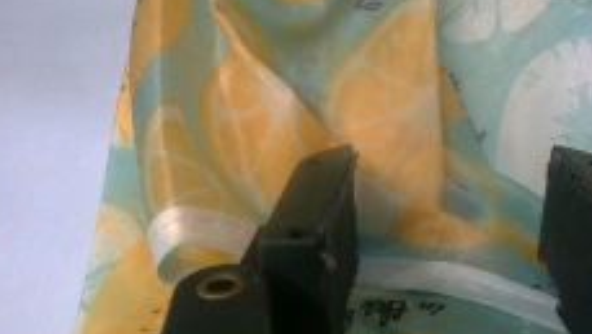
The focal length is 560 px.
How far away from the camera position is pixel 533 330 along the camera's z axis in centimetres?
8.2

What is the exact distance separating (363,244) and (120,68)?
10.7 cm

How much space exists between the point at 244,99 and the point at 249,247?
32 millimetres

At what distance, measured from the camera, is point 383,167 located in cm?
9.9

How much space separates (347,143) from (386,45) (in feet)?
0.083

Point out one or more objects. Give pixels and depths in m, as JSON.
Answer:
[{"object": "white ribbon strap", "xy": [456, 293], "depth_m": 0.092}]

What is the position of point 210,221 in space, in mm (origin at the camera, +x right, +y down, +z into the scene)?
(-13, 9, 94)

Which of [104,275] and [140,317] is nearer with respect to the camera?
[140,317]

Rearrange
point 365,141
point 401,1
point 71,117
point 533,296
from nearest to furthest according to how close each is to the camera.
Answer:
point 533,296
point 365,141
point 401,1
point 71,117

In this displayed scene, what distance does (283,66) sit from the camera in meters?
0.111

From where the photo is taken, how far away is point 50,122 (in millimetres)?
170

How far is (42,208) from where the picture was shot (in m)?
0.154

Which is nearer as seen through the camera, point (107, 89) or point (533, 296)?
point (533, 296)

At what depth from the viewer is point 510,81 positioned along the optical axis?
0.117 m

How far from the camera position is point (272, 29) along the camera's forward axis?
4.58 inches

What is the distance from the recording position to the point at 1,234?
6.03 inches

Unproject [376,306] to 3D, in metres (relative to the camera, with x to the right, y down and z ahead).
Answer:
(0.013, 0.022, 0.089)

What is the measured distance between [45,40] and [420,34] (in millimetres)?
126
